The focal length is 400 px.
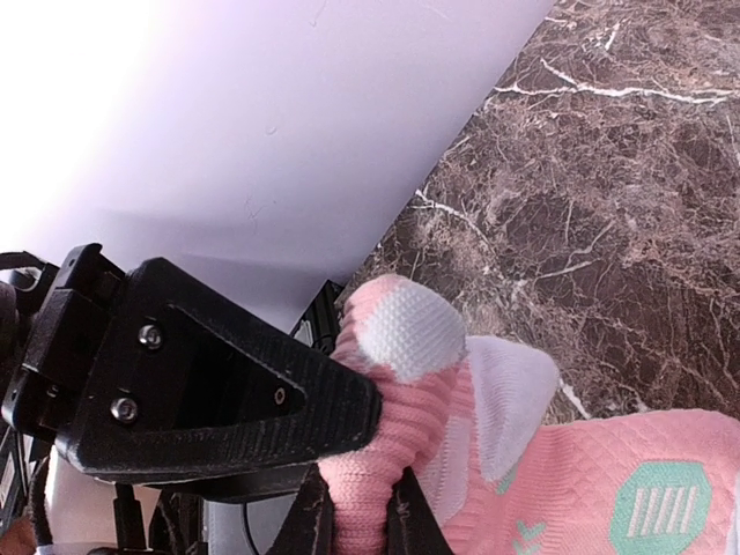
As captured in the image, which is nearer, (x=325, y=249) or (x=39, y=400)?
(x=39, y=400)

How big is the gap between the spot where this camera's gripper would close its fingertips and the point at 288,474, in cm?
2.0

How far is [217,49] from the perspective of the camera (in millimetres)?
389

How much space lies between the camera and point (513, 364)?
126mm

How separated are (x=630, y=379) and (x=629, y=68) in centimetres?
25.8

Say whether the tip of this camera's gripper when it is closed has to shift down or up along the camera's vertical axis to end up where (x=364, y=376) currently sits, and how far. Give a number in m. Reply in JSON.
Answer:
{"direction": "up", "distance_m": 0.030}

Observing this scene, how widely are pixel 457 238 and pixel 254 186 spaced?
0.270 meters

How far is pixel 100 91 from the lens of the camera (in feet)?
1.245

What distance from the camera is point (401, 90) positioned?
45.2cm

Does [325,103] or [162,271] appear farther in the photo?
[325,103]

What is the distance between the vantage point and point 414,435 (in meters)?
0.083

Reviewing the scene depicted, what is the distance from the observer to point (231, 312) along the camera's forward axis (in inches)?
4.05

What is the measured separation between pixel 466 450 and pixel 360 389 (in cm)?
5.1

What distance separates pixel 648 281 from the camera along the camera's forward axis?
199 mm

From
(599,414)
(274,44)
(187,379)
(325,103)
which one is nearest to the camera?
(187,379)

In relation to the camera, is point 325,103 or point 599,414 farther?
point 325,103

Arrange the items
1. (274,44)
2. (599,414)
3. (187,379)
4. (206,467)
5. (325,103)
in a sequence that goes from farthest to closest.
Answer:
1. (325,103)
2. (274,44)
3. (599,414)
4. (187,379)
5. (206,467)

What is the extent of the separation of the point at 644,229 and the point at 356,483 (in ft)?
0.797

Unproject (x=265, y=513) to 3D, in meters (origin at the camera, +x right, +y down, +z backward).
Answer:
(-0.128, 0.322, -0.466)

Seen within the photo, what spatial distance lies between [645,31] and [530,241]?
23.2cm

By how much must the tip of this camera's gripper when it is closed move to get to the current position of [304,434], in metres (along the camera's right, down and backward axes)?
(-0.012, -0.018, 0.012)

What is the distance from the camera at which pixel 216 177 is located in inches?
18.83

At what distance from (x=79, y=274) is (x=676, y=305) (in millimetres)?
280

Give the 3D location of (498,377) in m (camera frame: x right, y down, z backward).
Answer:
(0.047, 0.033, -0.124)

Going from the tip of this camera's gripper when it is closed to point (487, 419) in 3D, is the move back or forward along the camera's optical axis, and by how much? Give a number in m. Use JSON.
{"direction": "forward", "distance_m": 0.023}

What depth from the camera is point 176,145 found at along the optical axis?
443 millimetres

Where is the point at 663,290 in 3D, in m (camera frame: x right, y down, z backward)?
(0.181, 0.007, -0.188)
